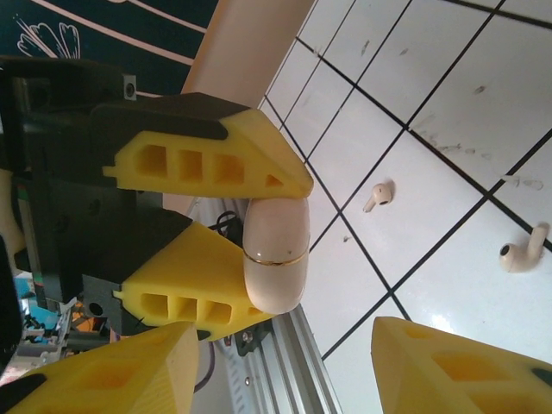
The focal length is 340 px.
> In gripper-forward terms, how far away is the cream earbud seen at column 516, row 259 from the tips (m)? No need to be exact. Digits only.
0.09
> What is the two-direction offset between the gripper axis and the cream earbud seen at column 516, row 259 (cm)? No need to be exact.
right by 13, down by 4
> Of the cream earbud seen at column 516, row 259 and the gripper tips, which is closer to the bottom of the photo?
the gripper tips
